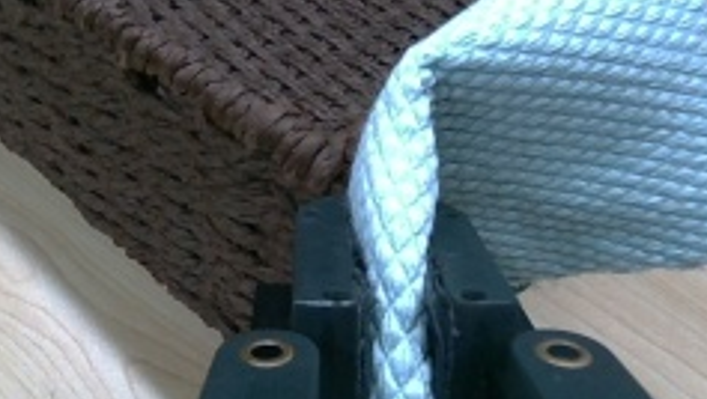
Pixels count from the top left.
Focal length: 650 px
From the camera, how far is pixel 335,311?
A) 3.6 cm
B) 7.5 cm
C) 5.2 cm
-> B
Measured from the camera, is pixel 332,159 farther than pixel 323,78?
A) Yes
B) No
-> B
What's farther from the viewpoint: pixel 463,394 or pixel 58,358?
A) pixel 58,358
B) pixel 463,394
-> A
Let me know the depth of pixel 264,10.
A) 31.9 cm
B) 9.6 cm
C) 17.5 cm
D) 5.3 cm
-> A
